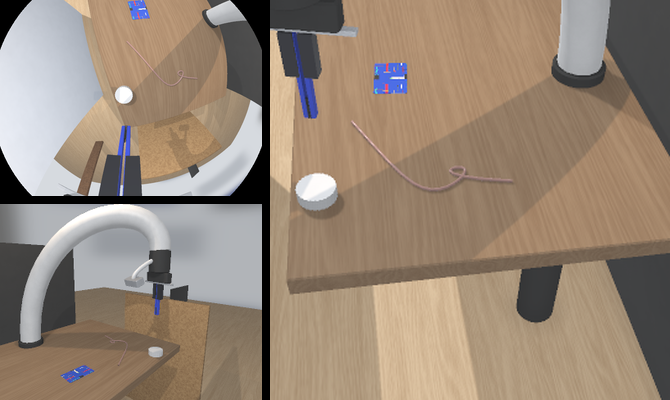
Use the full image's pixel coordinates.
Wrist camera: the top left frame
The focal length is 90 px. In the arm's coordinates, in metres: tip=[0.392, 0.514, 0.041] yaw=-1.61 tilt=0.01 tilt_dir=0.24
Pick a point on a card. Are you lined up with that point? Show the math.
Card: at (138, 10)
Spot straight below the gripper: (129, 99)
Offset right in the picture ≈ 0.031 m
Offset up in the picture ≈ 0.290 m
Picture right, in the arm's axes = (cos(yaw), sin(yaw)) = (cos(-1.61), sin(-1.61)) = (-0.039, -0.999)
Picture up, in the arm's axes = (-sin(yaw), cos(yaw)) = (0.999, -0.039)
Move = offset right · picture right + offset up · picture up = 0.031 · (-0.039, -0.999) + 0.290 · (0.999, -0.039) = (0.289, -0.042) m
New position = tip + move = (0.392, 0.514) + (0.289, -0.042) = (0.681, 0.472) m
Length of the move = √(0.289² + (-0.042)²) = 0.292 m
Lined up (within 0.02 m)? 0.292 ≥ 0.02, so no
